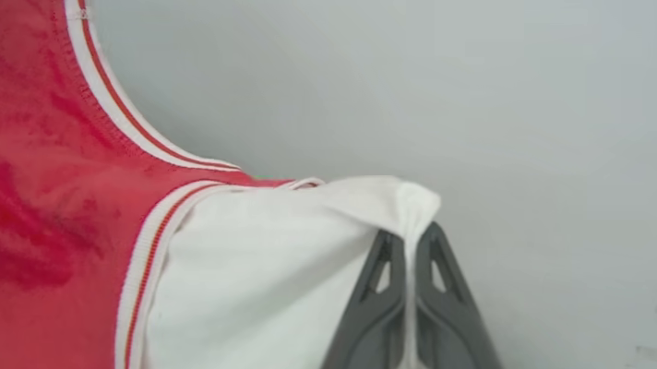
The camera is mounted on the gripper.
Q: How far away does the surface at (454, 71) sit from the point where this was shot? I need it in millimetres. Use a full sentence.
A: The z-distance from the camera to the surface at (454, 71) is 471 millimetres.
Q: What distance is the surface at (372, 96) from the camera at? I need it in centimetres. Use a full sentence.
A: The surface at (372, 96) lies at roughly 53.3 centimetres from the camera.
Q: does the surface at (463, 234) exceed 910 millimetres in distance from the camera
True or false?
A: false
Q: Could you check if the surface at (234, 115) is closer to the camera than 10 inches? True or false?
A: false
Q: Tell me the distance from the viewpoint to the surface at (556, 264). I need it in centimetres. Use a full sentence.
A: In this image, the depth of the surface at (556, 264) is roughly 53.2 centimetres.
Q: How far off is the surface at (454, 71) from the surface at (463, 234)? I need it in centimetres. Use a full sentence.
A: The real-world distance between the surface at (463, 234) and the surface at (454, 71) is approximately 21.7 centimetres.
